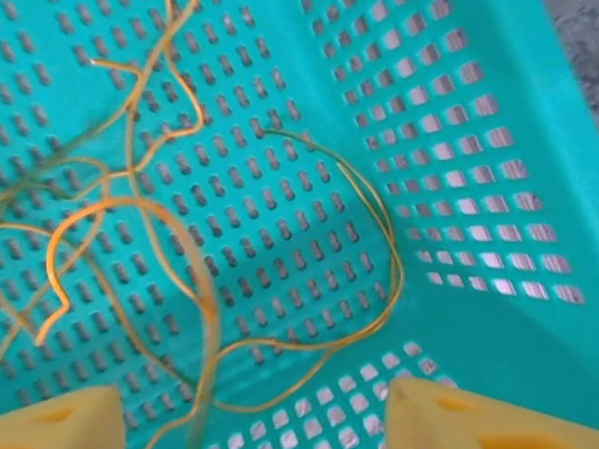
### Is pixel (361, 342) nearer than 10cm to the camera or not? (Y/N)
N

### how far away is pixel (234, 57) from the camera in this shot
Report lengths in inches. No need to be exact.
I'd estimate 9in.

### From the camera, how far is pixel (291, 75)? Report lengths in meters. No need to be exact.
0.23m, roughly.

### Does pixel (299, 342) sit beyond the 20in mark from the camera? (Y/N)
N

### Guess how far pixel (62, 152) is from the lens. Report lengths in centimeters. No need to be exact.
It's 22cm away.

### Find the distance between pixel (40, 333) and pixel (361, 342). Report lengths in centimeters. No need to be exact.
Straight line: 14cm.

